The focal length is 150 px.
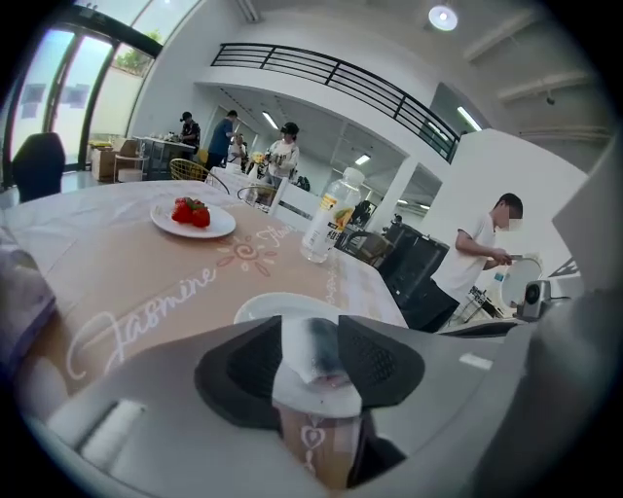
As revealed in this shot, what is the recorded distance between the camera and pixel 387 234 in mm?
2439

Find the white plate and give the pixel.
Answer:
[256,309]

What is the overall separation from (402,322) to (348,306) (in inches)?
5.13

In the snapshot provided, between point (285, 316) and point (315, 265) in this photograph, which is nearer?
point (285, 316)

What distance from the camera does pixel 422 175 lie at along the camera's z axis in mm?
2570

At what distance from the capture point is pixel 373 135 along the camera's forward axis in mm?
2333

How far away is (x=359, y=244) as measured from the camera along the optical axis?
2.127 m

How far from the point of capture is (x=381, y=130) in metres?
2.187

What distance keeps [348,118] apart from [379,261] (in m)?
2.633

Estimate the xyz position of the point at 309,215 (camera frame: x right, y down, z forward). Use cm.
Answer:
(-1.2, -16.0, 75.3)

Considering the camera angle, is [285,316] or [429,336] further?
[285,316]

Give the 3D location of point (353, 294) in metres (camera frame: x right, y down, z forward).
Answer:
(0.079, 0.090, 0.261)

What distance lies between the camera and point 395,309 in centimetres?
27.5

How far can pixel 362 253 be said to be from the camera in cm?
198.2

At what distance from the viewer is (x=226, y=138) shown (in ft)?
6.998

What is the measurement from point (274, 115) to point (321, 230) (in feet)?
15.965

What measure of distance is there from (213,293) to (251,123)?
19.023 ft

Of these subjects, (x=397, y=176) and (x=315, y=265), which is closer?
(x=315, y=265)
